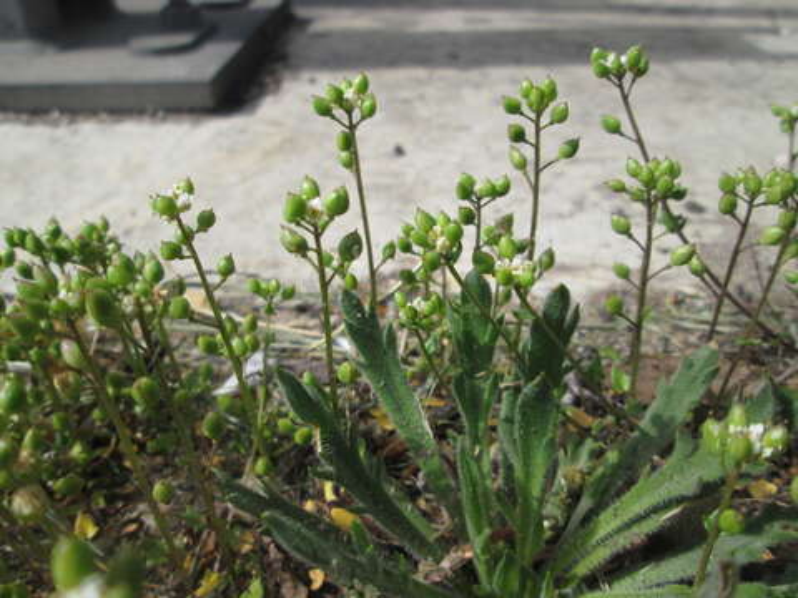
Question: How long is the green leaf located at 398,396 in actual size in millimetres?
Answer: approx. 39 mm

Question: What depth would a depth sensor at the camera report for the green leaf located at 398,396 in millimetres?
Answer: approx. 171 mm

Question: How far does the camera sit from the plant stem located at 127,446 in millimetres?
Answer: approx. 151 mm

